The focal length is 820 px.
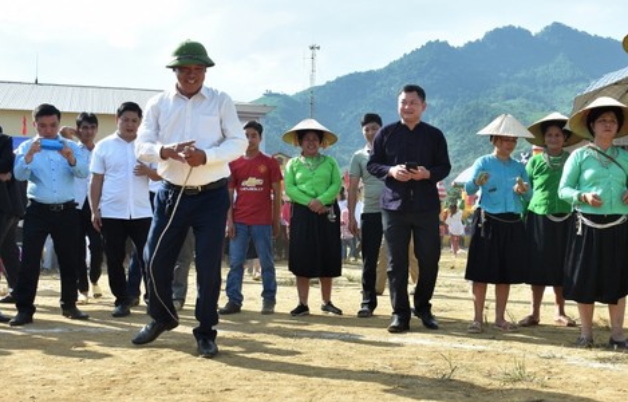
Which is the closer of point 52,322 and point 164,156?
point 164,156

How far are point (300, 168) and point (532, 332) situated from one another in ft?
10.5

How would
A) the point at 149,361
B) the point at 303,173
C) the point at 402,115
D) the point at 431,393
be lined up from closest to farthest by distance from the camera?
the point at 431,393, the point at 149,361, the point at 402,115, the point at 303,173

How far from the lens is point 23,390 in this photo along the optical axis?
16.3ft

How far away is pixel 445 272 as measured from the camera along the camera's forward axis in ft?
55.6

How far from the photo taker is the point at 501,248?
7760 millimetres

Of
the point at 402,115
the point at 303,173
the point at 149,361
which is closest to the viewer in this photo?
the point at 149,361

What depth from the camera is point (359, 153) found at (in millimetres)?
9560

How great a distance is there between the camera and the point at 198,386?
5.05 meters

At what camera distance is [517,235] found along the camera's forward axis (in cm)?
783

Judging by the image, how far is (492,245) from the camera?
7768 millimetres

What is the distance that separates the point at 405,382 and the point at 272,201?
4644 mm

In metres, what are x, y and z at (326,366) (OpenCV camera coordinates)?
(0.09, 1.16, 5.77)

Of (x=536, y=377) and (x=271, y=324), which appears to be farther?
(x=271, y=324)

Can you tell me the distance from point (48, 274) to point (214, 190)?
10.2 meters

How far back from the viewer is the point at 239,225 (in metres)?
9.44

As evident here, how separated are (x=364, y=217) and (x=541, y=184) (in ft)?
7.20

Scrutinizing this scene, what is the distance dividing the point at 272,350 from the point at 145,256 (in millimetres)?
1246

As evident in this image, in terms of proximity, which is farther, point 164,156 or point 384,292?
point 384,292

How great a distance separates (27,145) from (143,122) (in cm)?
248

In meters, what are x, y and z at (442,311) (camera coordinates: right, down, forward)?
(1.49, 1.28, 9.51)

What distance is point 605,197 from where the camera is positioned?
6.45 meters

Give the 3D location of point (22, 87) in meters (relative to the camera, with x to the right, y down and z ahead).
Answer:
(-15.76, -6.12, 45.39)
